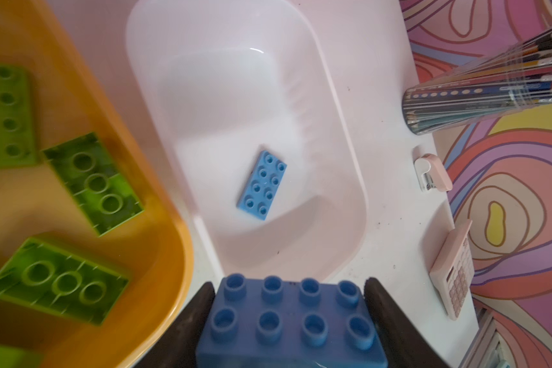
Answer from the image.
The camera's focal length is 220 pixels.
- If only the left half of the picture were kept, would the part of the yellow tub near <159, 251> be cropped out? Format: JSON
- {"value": "no"}
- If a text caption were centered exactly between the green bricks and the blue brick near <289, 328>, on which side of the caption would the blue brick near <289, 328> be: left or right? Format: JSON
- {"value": "right"}
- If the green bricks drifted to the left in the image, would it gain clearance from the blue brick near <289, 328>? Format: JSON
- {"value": "yes"}
